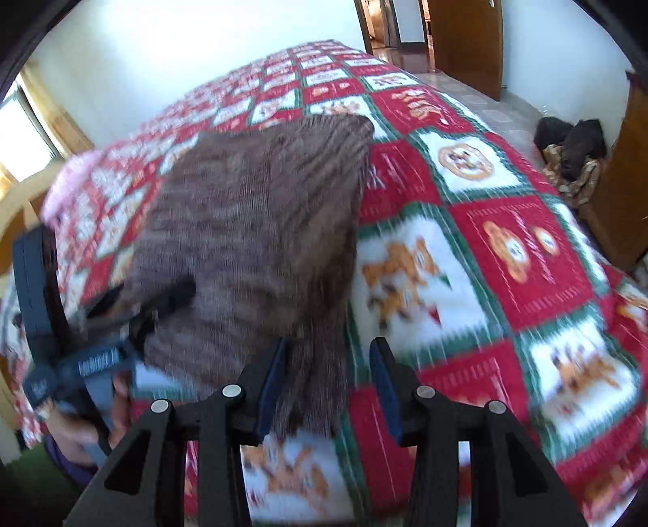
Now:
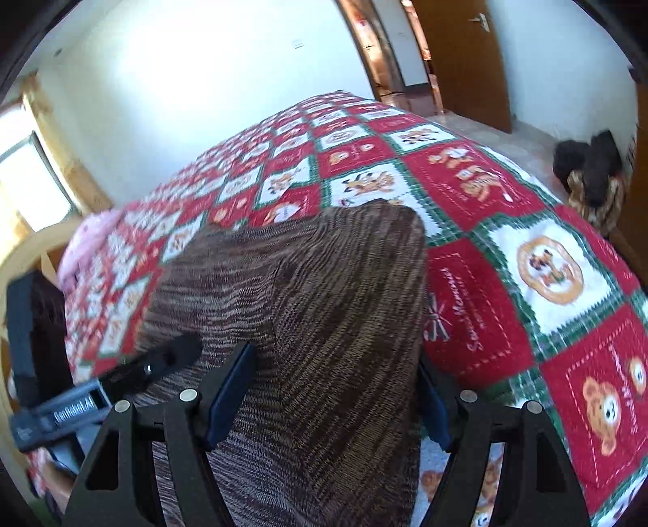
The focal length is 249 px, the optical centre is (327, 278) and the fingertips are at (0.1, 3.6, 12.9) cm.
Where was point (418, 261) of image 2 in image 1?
[364, 139]
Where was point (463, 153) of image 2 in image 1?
[419, 93]
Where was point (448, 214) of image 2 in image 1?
[394, 127]
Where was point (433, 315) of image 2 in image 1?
[373, 176]
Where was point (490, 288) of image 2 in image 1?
[414, 162]
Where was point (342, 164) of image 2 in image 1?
[322, 96]
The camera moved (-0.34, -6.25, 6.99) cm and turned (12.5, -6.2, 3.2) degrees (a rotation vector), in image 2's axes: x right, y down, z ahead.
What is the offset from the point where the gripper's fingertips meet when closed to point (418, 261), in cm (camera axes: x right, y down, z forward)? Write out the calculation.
Same point in image 1: (364, 139)
Lens distortion: too large to triangulate
Depth ≈ 12.5 cm
Right of the camera ≈ 4.8 cm
Down from the camera ≈ -0.9 cm
Offset = (right, down, depth) - fingertips = (4.8, -0.9, 12.5) - (0.1, 3.6, 12.9) = (4.7, -4.5, -0.4) cm
Would the fingertips close on that exact spot? no
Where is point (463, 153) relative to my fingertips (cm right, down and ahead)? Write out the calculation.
Same point in image 1: (419, 93)
Lens distortion: too large to triangulate
Depth ≈ 20.8 cm
Right of the camera ≈ 14.2 cm
Down from the camera ≈ -13.1 cm
Offset = (right, down, depth) - fingertips = (14.2, -13.1, 20.8) - (0.1, 3.6, 12.9) = (14.1, -16.7, 7.9) cm
Would the fingertips close on that exact spot? no
